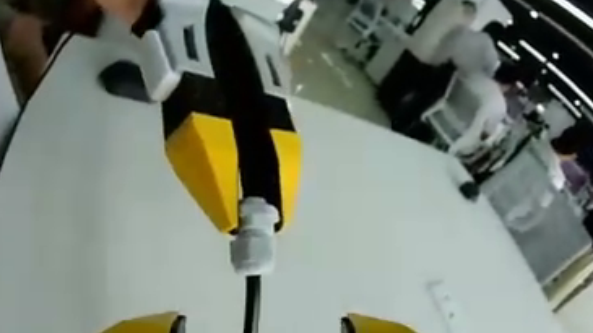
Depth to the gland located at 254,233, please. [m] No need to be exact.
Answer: 0.13
